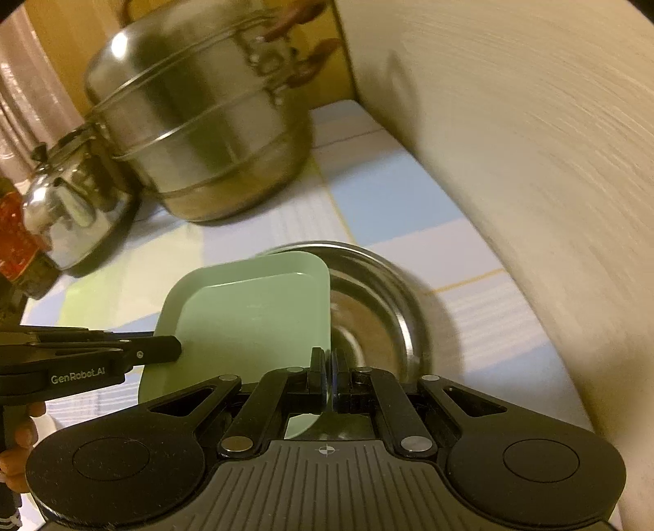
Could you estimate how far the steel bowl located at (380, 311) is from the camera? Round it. 22 centimeters
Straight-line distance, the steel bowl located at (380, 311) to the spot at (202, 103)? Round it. 25 centimeters
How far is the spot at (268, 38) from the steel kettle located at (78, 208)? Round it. 35 centimeters
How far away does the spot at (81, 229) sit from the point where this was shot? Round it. 38 centimeters
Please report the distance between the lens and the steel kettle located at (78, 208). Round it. 33 centimeters
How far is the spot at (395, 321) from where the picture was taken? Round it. 21 centimeters
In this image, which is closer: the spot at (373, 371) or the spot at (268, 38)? The spot at (373, 371)
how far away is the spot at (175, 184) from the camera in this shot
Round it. 31 centimeters
